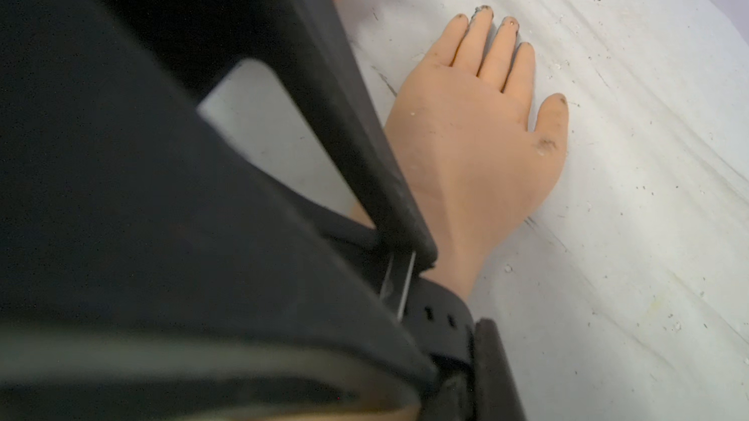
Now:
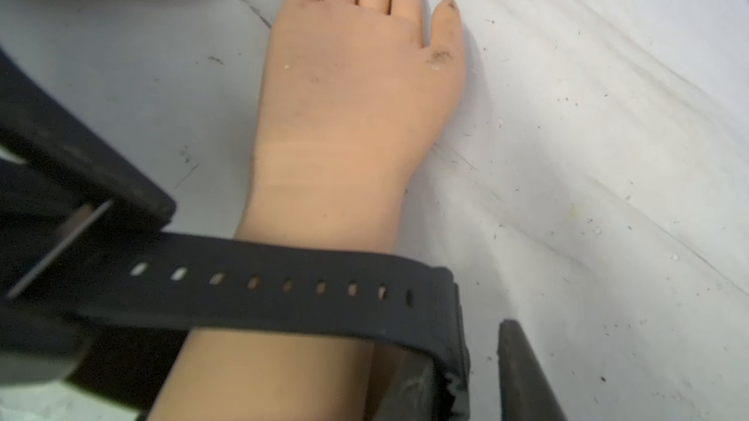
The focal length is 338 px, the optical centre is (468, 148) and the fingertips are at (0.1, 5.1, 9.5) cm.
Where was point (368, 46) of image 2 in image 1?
[483, 115]
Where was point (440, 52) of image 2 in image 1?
[546, 140]
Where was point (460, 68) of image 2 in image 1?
[561, 157]
